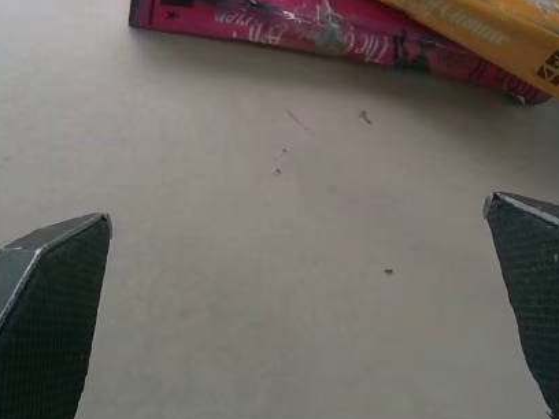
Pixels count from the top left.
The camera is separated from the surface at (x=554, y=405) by 8.3 cm.
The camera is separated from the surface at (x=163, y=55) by 23.9 cm.
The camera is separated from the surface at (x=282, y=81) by 25.3 cm.
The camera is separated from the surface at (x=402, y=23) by 26.5 cm.
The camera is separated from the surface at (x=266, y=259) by 18.9 cm.
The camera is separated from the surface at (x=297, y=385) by 16.4 cm.
